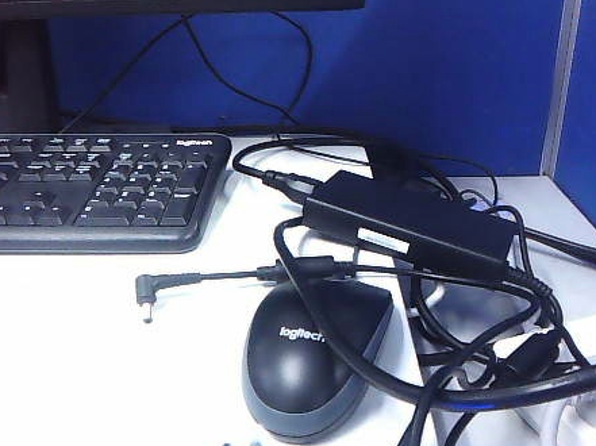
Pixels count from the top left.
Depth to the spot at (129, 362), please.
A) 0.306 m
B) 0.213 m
A)
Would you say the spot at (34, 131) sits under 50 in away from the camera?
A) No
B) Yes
B)
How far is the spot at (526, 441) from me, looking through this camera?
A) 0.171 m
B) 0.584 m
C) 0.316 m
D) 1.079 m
C)
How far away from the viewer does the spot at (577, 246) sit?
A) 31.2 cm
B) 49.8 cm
B)
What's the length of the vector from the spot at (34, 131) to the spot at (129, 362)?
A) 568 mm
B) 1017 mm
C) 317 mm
C)
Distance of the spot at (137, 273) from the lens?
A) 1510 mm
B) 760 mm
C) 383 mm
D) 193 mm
C)
